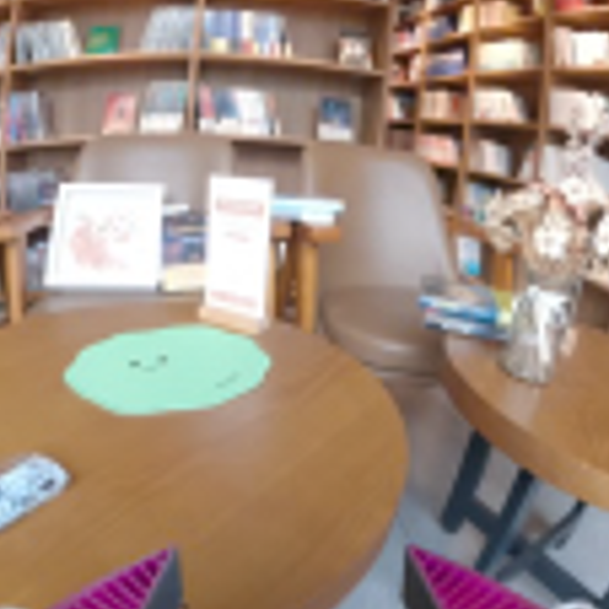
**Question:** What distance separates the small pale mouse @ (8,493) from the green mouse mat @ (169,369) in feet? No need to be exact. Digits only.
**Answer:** 1

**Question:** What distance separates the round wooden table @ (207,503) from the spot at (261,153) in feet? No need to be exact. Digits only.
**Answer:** 7

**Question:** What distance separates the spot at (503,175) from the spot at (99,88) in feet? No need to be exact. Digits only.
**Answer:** 8

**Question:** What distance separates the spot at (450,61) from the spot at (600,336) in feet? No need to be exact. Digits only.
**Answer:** 10

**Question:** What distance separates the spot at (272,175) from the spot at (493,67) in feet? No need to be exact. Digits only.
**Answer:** 6

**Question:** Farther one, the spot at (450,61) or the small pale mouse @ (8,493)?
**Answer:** spot at (450,61)

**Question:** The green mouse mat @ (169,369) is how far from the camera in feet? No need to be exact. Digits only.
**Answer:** 2

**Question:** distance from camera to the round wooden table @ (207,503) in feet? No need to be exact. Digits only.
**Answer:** 1

